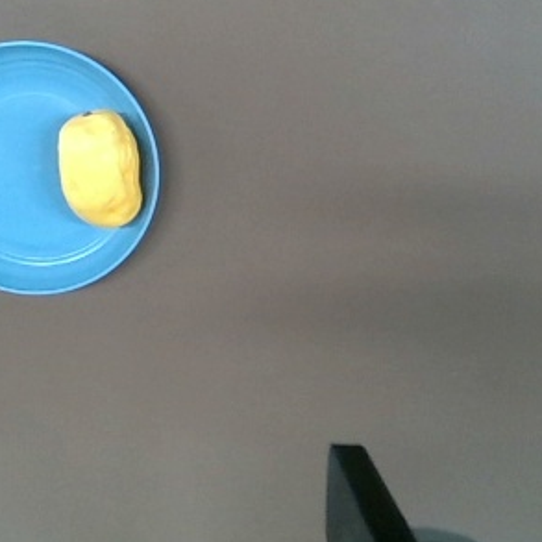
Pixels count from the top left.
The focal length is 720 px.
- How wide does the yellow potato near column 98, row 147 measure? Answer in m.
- Best guess: 0.058 m.
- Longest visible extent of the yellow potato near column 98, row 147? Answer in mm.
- 86 mm end to end.
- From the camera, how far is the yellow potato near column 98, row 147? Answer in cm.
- Looks like 51.6 cm.
